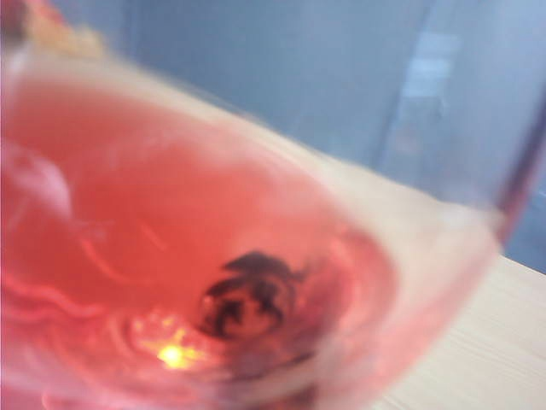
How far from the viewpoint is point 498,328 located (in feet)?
1.316

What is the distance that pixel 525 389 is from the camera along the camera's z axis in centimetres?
33.2

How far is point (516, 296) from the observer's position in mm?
464

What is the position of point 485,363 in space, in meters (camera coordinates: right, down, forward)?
(0.186, 0.144, 0.351)

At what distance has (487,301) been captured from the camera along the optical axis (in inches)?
17.41

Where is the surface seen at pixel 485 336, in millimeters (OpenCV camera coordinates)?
(204, 130, 385)

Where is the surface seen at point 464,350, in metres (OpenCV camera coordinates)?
(0.172, 0.135, 0.360)

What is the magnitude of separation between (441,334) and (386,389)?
4.05 inches

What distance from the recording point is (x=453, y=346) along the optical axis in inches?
14.24

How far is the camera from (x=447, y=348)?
357 millimetres

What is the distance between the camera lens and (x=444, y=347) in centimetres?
35.8

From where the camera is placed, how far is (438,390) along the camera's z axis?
0.311m

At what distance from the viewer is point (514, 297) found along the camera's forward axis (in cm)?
46.1
